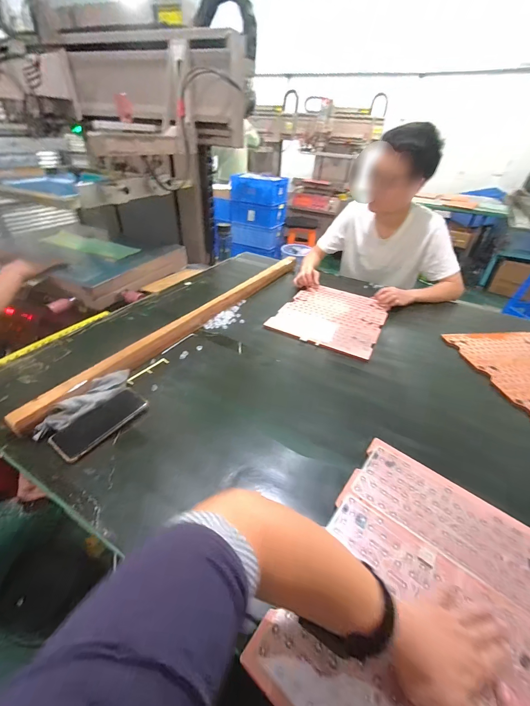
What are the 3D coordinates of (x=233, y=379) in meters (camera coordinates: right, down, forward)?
(-0.075, 0.062, 0.678)

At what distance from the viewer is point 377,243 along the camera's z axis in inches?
45.24

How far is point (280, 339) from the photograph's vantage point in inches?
31.50

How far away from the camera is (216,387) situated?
0.656 meters

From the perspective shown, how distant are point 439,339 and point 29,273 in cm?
130.3

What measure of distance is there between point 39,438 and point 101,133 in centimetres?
78.8

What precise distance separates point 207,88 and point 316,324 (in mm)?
909

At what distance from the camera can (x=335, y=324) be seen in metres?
0.879

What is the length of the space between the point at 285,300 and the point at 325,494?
67.9 cm

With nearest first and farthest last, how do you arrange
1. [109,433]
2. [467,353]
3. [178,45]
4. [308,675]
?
[308,675]
[109,433]
[467,353]
[178,45]

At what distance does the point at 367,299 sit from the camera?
102.3cm

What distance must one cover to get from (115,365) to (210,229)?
1012 millimetres

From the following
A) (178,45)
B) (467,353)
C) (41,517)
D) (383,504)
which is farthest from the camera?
(41,517)

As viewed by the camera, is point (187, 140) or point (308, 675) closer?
point (308, 675)

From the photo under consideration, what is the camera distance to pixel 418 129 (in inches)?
34.00

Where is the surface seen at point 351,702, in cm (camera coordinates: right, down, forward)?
(8.8, 35.4, 29.1)

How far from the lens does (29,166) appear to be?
120.6cm

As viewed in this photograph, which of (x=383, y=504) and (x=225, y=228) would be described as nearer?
(x=383, y=504)

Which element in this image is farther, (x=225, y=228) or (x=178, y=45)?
(x=225, y=228)

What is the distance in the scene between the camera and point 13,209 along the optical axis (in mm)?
1742

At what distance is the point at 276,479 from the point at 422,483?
24.4 cm

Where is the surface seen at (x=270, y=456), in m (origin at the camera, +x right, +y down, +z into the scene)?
(0.010, 0.192, 0.533)

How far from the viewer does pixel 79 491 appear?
1.471 ft
